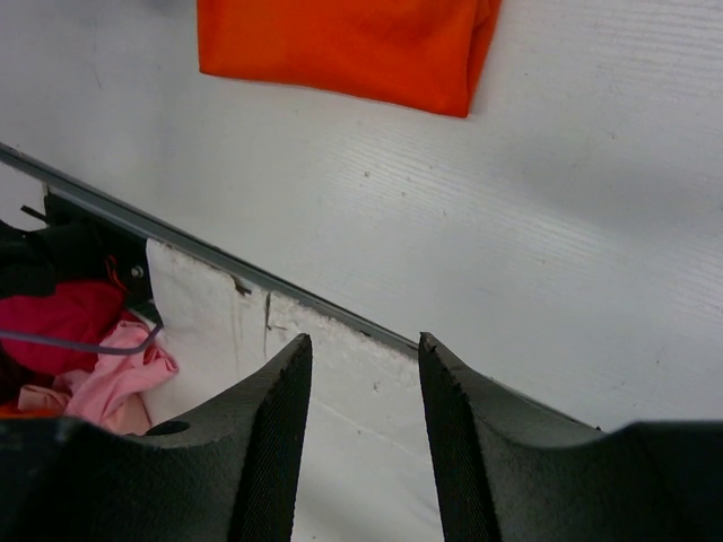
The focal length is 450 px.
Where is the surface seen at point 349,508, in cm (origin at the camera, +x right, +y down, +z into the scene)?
(-2.1, 23.4, 44.9)

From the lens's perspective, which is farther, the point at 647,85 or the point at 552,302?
the point at 552,302

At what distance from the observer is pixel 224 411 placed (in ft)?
0.274

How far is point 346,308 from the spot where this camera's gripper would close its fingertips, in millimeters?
224

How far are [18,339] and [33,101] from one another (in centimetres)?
27.7

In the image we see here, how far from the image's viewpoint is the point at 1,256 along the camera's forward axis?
1.297 ft

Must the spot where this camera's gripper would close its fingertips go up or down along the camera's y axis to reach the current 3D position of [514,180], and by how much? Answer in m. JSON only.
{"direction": "up", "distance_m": 0.078}

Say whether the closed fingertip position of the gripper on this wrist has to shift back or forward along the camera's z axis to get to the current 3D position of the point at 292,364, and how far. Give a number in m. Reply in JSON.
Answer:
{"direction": "back", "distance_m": 0.035}

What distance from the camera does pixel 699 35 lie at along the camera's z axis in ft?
0.688

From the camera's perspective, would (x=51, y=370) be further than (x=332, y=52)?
Yes

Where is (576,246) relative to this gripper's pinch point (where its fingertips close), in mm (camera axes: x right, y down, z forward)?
(126, -37, 117)

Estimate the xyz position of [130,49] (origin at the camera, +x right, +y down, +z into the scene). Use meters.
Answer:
(-0.221, -0.211, 0.405)

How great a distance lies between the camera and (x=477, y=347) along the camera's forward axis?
0.322 m

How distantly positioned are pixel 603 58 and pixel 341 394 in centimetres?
31.2

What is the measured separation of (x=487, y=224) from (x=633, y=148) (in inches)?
3.57

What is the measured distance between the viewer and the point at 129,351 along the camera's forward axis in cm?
51.8

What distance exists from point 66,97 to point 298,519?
536mm

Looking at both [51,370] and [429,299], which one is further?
[51,370]

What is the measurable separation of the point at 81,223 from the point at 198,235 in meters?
0.169

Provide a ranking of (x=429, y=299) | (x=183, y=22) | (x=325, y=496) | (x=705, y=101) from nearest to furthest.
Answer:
1. (x=705, y=101)
2. (x=429, y=299)
3. (x=183, y=22)
4. (x=325, y=496)

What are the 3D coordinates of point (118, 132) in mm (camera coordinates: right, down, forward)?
(-259, -150, 452)

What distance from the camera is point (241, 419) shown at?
0.079m

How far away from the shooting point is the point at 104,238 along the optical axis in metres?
0.495

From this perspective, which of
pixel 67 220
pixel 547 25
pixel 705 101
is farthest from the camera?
pixel 67 220

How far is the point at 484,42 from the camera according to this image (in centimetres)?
25.3

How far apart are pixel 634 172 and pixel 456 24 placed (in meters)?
0.127

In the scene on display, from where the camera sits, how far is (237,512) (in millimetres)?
63
